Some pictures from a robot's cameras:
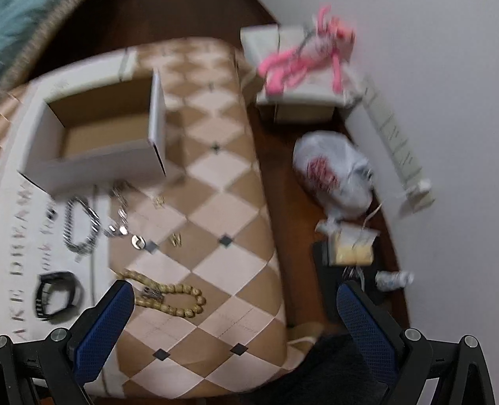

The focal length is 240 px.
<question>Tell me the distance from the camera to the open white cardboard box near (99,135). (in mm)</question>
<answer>about 293 mm</answer>
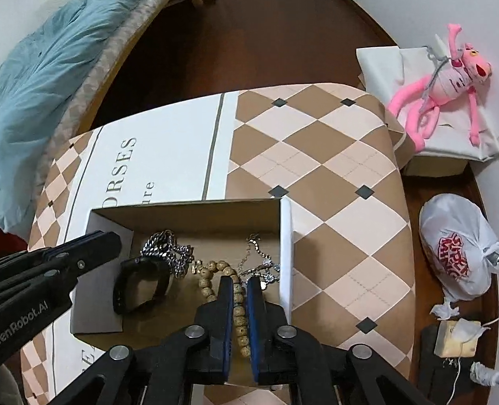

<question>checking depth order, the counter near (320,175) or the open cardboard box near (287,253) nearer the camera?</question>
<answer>the open cardboard box</answer>
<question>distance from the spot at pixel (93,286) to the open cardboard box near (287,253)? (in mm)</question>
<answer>about 178 mm</answer>
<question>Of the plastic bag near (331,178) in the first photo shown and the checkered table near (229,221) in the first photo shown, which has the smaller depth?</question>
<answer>the checkered table</answer>
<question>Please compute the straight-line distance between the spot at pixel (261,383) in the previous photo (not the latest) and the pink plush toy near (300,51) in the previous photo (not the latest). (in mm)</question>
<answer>about 903 mm</answer>
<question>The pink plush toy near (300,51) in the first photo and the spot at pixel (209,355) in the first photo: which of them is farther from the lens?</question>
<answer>the pink plush toy near (300,51) in the first photo</answer>
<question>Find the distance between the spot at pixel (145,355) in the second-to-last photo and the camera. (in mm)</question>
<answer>about 205 mm</answer>
